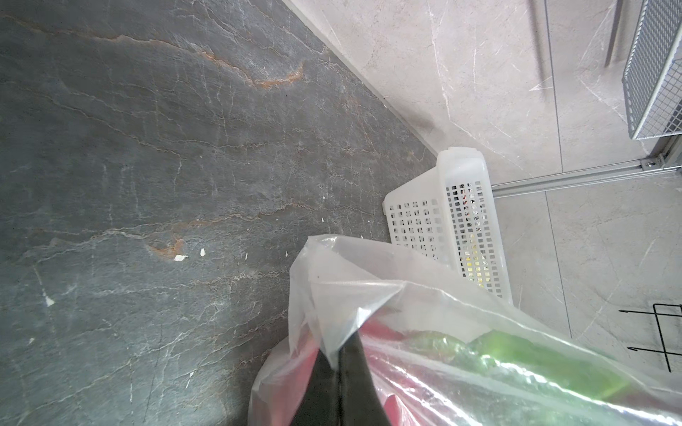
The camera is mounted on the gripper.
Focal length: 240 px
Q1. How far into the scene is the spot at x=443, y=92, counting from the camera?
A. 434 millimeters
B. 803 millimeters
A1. A

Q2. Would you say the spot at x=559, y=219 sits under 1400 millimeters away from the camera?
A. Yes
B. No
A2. A

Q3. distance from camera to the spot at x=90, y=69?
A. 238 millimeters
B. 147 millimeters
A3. B

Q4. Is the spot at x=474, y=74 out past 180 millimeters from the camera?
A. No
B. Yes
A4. B

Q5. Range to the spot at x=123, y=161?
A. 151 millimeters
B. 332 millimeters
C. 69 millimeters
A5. A

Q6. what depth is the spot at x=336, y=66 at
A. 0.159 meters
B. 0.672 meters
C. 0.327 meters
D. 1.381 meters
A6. C

